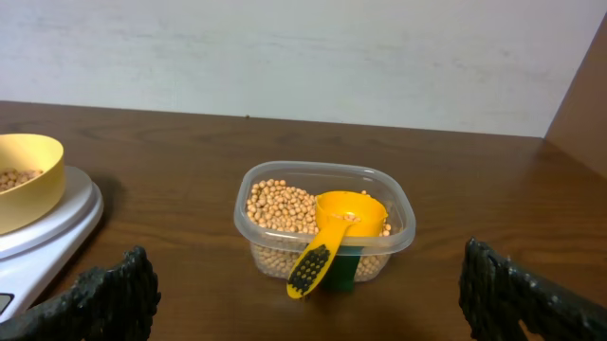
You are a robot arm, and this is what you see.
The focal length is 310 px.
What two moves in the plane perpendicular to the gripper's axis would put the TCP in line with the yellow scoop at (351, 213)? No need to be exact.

right by 0.05 m and down by 0.10 m

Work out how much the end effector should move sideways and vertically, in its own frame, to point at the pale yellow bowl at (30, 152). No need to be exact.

left by 0.27 m and down by 0.04 m

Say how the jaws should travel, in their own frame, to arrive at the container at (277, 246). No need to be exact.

left by 0.02 m, down by 0.08 m and forward by 0.12 m

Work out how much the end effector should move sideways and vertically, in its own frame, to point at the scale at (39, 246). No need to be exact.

left by 0.23 m and down by 0.10 m

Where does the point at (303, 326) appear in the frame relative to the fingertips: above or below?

below

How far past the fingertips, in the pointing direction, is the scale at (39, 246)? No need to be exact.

0.14 m

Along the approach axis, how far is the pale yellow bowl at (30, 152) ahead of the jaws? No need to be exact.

0.21 m

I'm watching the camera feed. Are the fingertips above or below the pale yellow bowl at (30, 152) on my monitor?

below

